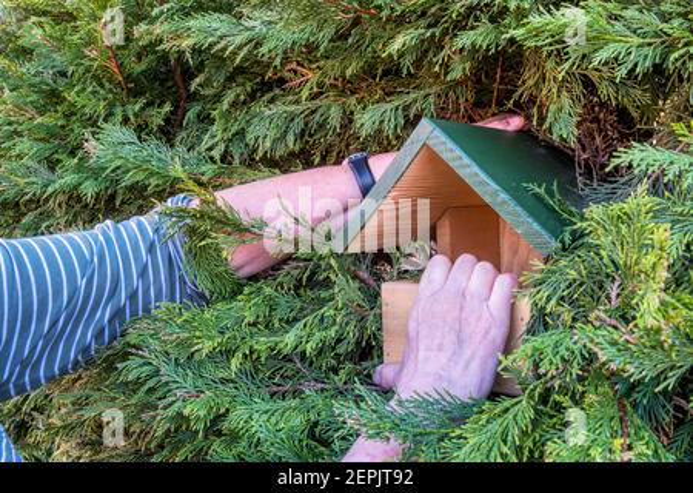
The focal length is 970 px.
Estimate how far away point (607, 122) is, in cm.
97.2
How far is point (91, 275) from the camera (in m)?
1.138
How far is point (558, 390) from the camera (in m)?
0.817
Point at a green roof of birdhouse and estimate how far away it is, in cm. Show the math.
Pixel: (488, 177)
Endpoints: (393, 165), (575, 187)
Size in pixels = sqrt((575 - 393)^2 + (187 - 165)^2) = 183 px
True size ≈ 16.4 cm
Depth = focal length * true size / size in pixels = 970 * 16.4 / 183 = 86.9 cm
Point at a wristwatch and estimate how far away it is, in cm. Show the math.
Pixel: (362, 171)
Endpoints: (356, 153), (367, 194)
Size in pixels = sqrt((367 - 356)^2 + (194 - 153)^2) = 42 px
True size ≈ 4.9 cm
Depth = focal length * true size / size in pixels = 970 * 4.9 / 42 = 113.2 cm
